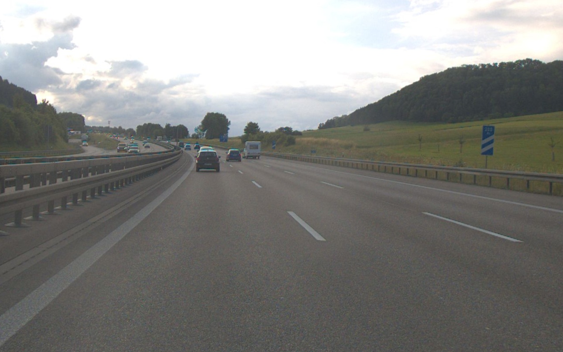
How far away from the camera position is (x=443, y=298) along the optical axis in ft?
26.3

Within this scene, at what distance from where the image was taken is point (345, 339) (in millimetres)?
6165

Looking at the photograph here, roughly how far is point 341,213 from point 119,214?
18.9 feet

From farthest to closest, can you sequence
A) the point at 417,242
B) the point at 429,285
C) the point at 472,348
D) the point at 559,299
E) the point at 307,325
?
the point at 417,242, the point at 429,285, the point at 559,299, the point at 307,325, the point at 472,348

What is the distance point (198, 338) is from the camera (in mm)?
6074

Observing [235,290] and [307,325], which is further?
[235,290]

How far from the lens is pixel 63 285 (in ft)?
27.0

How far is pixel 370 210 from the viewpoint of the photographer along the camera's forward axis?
19.8 metres

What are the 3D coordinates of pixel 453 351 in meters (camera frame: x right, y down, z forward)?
(1.37, 1.33, 5.80)

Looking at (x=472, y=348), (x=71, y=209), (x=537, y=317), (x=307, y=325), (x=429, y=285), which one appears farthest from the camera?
(x=71, y=209)

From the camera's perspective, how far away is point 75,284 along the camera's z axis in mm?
8273

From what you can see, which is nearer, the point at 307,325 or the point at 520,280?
the point at 307,325

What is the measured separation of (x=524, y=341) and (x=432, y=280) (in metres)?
2.85

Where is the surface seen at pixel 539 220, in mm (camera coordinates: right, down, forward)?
(6213, 1007, 17531)

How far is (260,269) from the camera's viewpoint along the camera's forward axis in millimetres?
9718

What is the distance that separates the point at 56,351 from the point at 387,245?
779 centimetres

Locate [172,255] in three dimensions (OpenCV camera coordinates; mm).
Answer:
(-1660, 1158, 10775)

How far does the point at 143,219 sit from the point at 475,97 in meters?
25.8

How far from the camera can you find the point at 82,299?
7.47 meters

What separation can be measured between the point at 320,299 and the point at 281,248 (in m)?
4.12

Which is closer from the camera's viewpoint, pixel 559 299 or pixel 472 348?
pixel 472 348

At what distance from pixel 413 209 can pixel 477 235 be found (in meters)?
6.24

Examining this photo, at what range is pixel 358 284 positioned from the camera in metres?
8.70
